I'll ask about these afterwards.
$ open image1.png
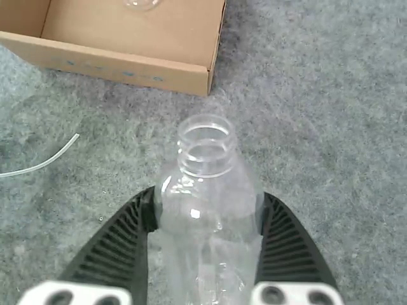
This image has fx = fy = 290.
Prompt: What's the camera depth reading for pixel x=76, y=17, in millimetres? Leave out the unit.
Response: 266

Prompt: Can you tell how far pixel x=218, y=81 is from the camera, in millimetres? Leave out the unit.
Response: 255

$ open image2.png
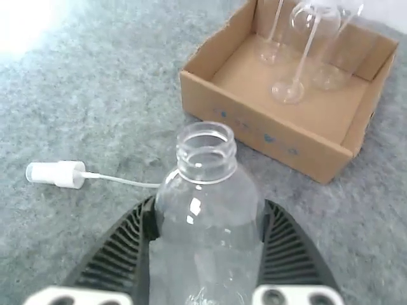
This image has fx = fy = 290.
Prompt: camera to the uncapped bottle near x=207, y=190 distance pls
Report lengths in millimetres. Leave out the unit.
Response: 109

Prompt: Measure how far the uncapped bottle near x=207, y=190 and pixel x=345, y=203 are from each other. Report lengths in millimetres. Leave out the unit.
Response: 191

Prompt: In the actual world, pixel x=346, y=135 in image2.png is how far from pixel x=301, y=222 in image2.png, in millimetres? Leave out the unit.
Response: 104

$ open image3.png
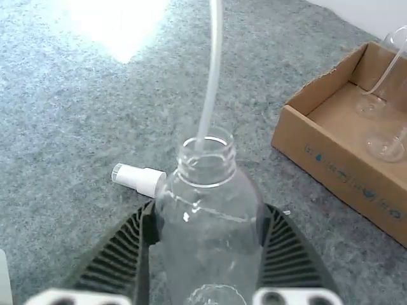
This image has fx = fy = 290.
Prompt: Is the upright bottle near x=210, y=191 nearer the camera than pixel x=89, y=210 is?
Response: yes

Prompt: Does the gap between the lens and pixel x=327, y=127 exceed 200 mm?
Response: yes

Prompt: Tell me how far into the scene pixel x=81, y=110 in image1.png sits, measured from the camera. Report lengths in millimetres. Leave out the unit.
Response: 249

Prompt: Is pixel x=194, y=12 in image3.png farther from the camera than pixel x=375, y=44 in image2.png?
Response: yes

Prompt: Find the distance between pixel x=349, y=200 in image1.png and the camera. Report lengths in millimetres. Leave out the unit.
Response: 247

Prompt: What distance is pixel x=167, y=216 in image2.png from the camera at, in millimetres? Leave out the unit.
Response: 114

